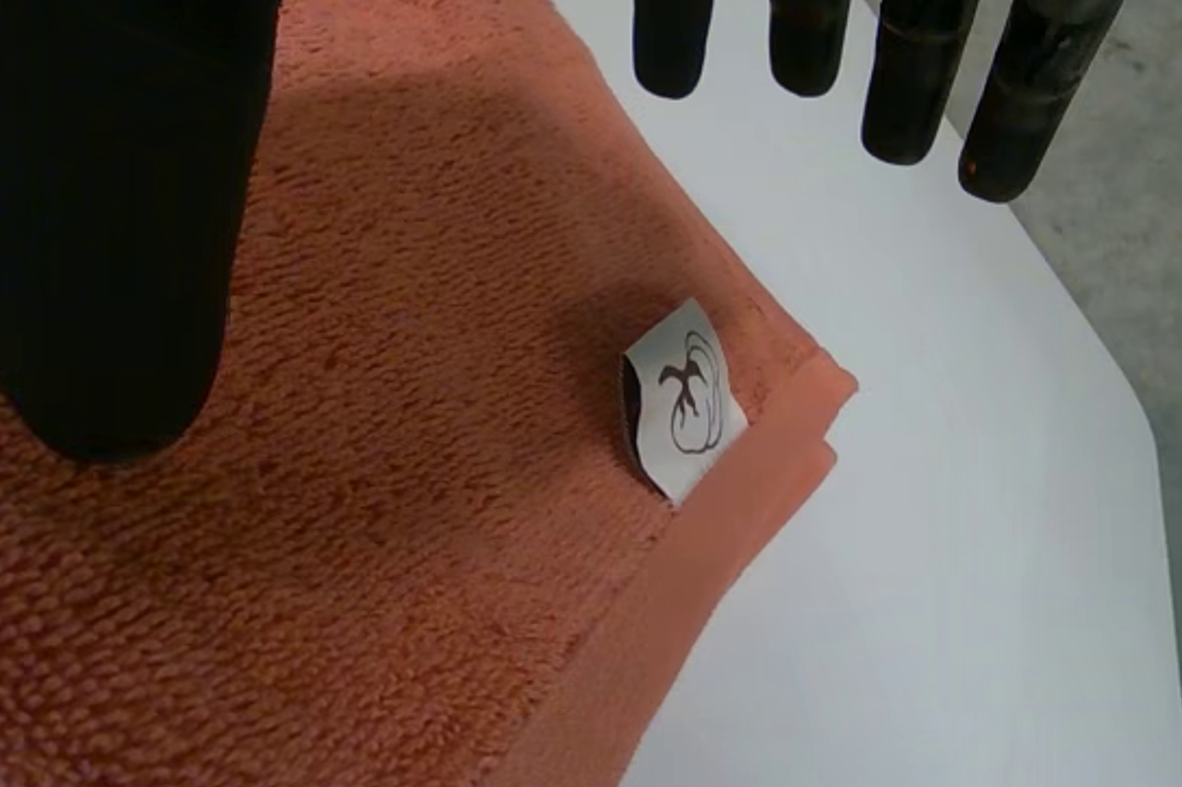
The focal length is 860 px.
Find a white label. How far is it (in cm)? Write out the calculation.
Location: (678, 403)
Opposite edges: (653, 327), (703, 477)
Size in the image = √((703 − 653)² + (477 − 327)²) = 158 px
Physical size ≈ 3.4 cm
Depth = focal length × physical size / size in the image = 860 × 3.4 / 158 = 18.5 cm
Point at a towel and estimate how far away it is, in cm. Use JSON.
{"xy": [344, 533], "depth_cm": 11.8}
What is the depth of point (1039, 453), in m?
0.392
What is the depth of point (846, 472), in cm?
25.0
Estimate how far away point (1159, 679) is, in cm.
38.1
